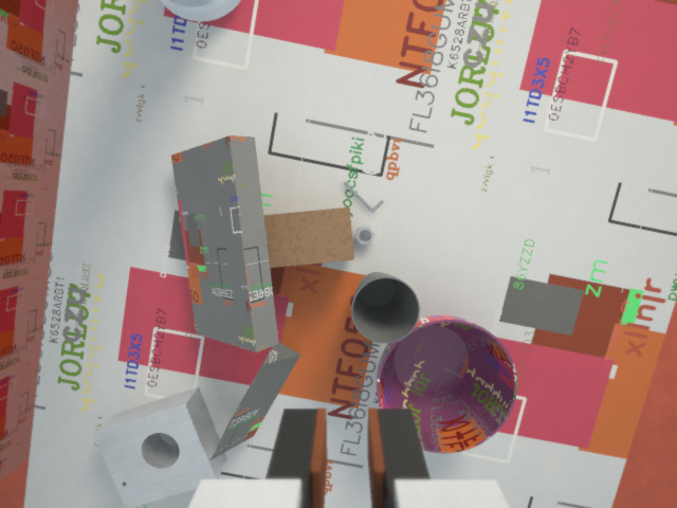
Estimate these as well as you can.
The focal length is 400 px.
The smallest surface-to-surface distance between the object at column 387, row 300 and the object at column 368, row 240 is 2.7 cm.
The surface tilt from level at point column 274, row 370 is 65°.
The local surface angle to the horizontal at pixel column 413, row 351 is 0°.
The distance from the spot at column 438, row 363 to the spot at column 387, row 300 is 8.0 cm.
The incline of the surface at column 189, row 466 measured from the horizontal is 0°.
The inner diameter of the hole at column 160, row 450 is 3.5 cm.
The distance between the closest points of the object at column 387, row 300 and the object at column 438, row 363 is 0.4 cm.
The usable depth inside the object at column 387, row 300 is 7.2 cm.
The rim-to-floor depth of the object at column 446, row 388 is 5.7 cm.
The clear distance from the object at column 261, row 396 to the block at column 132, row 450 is 1.5 cm.
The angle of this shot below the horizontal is 83°.
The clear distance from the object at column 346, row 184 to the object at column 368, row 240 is 1.2 cm.
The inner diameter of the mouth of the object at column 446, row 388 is 11.2 cm.
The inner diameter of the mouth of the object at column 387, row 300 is 5.0 cm.
